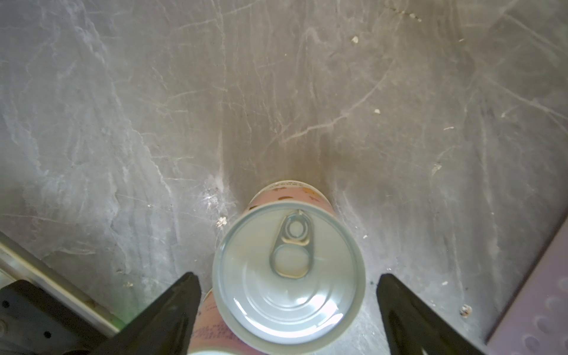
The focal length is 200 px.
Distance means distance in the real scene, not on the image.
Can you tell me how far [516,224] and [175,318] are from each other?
0.235m

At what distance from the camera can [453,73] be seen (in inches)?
5.62

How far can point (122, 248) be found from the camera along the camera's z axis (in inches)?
6.47

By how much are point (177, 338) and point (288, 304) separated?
5.0 cm

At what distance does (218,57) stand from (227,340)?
0.561ft

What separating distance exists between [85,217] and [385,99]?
254 millimetres

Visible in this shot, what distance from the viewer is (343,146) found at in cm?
15.0

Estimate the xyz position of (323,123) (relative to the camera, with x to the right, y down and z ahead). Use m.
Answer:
(0.029, -0.034, 0.149)

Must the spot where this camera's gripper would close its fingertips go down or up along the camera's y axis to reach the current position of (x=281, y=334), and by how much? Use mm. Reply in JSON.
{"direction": "down", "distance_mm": 29}

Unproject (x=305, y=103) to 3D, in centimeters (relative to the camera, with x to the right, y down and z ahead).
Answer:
(1.5, -4.8, 14.8)

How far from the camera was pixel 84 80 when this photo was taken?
151mm

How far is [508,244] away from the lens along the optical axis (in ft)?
0.506

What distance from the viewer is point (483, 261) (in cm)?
15.6

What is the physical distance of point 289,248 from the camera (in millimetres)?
98

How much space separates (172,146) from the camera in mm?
154

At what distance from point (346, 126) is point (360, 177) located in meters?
0.038

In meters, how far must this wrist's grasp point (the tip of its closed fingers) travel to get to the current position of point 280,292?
0.009

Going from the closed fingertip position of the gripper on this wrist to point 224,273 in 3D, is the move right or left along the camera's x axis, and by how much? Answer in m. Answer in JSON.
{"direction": "left", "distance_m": 0.031}

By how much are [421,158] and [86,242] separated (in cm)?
27.7

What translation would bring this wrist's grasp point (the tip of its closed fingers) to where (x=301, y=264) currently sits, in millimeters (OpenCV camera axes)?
(8, -8, 3)

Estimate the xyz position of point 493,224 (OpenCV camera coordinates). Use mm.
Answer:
(161, 38, 153)

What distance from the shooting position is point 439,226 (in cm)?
15.4
